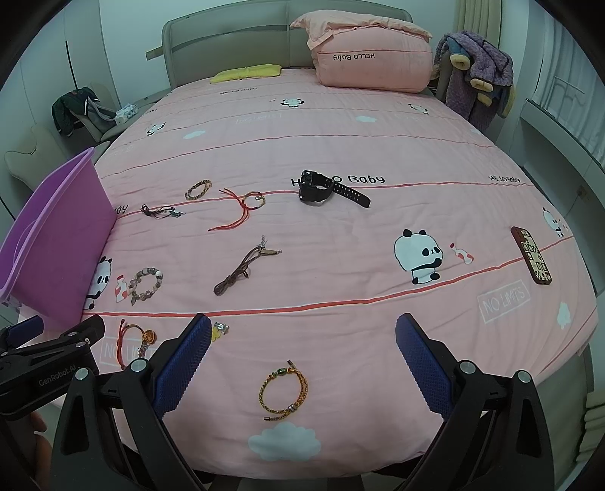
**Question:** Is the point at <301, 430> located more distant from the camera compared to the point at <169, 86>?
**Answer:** No.

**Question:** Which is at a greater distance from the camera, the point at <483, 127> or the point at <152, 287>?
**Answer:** point at <483, 127>

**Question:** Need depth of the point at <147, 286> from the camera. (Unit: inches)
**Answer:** 12.3

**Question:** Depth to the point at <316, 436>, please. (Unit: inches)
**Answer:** 7.9

